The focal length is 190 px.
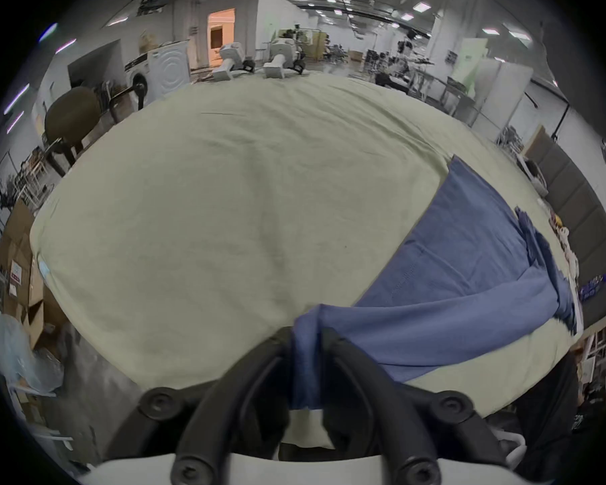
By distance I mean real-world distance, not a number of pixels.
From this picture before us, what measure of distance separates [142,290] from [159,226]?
0.060 meters

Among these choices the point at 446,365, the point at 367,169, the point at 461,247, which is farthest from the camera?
the point at 367,169

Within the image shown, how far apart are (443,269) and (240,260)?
17.4 cm

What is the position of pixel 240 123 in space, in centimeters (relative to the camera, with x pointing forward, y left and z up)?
(25.6, 10.0, 18.9)

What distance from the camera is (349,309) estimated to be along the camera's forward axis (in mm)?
114

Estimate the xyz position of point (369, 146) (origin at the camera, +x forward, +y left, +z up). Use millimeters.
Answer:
(243, -95, 140)

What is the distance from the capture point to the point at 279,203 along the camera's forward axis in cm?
16.4

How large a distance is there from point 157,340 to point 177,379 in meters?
0.030

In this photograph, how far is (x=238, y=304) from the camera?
115mm

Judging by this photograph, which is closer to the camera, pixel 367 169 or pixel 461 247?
pixel 461 247

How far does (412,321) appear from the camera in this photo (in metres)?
0.115

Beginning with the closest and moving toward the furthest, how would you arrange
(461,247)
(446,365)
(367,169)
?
(446,365), (461,247), (367,169)

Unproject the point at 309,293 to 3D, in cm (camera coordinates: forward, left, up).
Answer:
(12.3, -0.4, -3.4)

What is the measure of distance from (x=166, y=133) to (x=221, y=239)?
0.282m

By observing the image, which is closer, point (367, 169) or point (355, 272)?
point (355, 272)

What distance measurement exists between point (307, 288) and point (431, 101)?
18.589 feet

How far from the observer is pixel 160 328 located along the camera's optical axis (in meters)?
0.099

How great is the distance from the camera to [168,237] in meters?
0.136

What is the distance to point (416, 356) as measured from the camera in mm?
105

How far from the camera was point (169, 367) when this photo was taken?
0.288 feet

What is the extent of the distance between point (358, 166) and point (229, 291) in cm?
19.1

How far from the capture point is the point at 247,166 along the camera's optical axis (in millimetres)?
191
